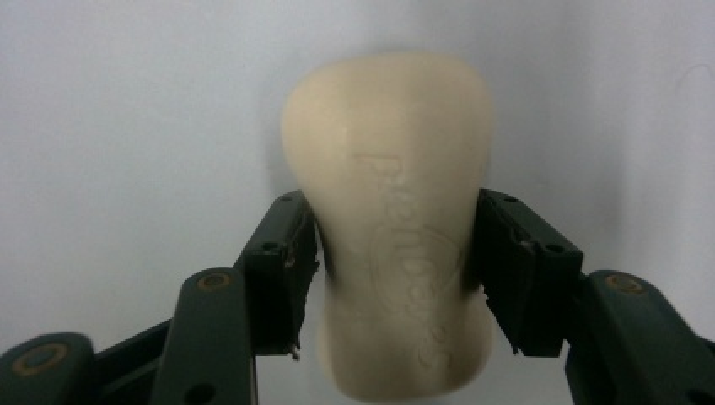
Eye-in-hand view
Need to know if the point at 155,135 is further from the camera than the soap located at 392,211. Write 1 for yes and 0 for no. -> 1
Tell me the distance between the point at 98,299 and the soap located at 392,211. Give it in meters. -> 0.10 m
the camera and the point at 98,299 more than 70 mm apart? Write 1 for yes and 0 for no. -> 1
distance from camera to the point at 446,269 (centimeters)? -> 8 cm
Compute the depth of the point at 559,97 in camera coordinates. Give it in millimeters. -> 110 mm
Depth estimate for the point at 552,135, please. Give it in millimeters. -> 113 mm
